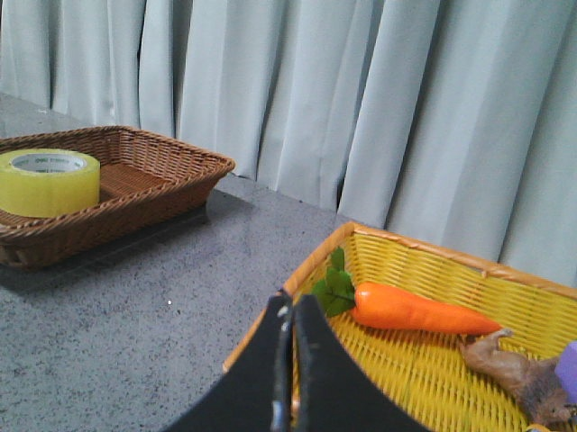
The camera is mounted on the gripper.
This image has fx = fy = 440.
[request] What depth does the camera see the spot at pixel (x=326, y=160) at?
[A] 0.671 metres
[B] 0.348 metres
[reply] A
[request] What's the depth to the spot at pixel (x=416, y=401)?
[A] 0.229 metres
[B] 0.153 metres
[C] 0.345 metres
[D] 0.102 metres
[reply] C
[request] Does the spot at pixel (x=337, y=317) or the spot at pixel (x=115, y=188) sit farther from the camera?
[A] the spot at pixel (x=115, y=188)
[B] the spot at pixel (x=337, y=317)
[reply] A
[request] Using depth, how far is the spot at pixel (x=416, y=401) from the spot at pixel (x=445, y=297)?
[A] 0.065 metres
[B] 0.142 metres
[C] 0.030 metres
[reply] B
[request] Is it the case that the spot at pixel (x=445, y=297) lies farther from the camera than the spot at pixel (x=446, y=389)?
[A] No
[B] Yes
[reply] B
[request] What is the depth value of the spot at pixel (x=104, y=29)?
[A] 0.385 metres
[B] 1.228 metres
[C] 0.567 metres
[D] 0.834 metres
[reply] D
